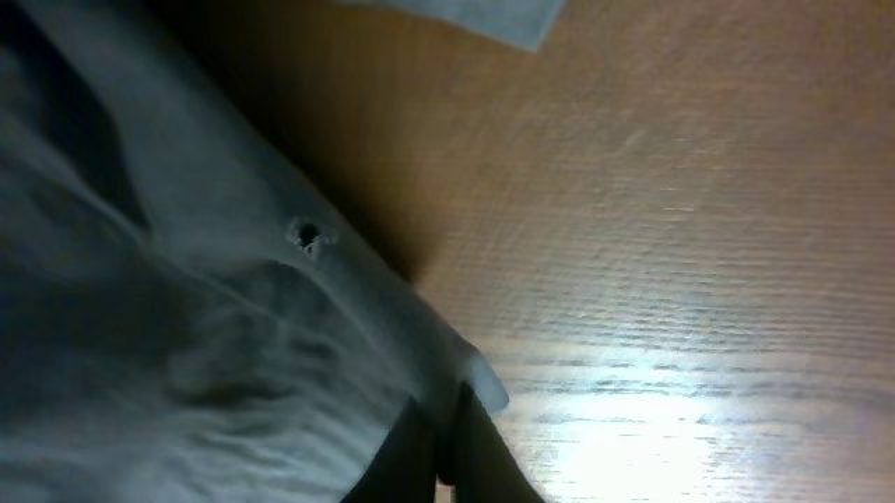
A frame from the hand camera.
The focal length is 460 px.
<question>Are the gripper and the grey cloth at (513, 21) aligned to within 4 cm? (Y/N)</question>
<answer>N</answer>
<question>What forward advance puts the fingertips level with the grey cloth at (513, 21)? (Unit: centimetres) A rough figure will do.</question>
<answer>6</answer>
